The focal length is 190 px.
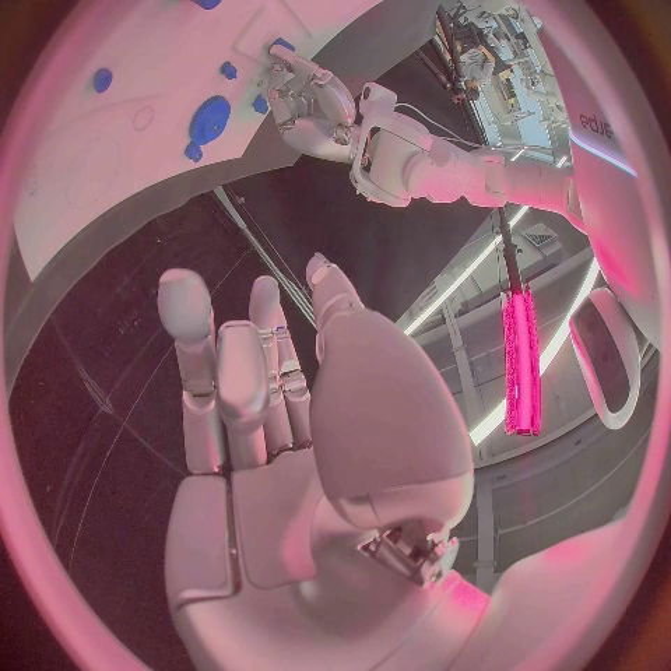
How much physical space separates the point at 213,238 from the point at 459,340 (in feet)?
8.743

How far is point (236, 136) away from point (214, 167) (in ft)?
0.204

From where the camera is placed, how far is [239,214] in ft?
2.700

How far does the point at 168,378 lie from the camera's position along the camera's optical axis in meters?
0.543

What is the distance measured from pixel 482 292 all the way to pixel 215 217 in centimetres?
363.7

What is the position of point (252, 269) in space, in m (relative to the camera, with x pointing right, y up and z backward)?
(-0.387, 0.267, -0.886)

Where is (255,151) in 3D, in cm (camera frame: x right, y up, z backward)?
(-17.0, 33.9, -33.7)

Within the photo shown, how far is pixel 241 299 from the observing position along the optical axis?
2.728ft

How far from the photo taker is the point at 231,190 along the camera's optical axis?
0.775 metres

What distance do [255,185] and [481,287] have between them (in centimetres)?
357.3

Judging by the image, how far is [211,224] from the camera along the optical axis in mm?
706

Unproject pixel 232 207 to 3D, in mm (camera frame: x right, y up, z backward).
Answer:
(-488, 519, -802)

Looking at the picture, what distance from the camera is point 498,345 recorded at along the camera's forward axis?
192.6 cm

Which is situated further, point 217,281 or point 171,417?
point 217,281

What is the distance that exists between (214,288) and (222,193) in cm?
41.5

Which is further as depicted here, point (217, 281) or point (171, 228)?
point (217, 281)

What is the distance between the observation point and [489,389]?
6.329 feet

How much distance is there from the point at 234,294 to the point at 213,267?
14.0cm

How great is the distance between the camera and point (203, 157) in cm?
20.9

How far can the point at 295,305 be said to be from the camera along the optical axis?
914 millimetres
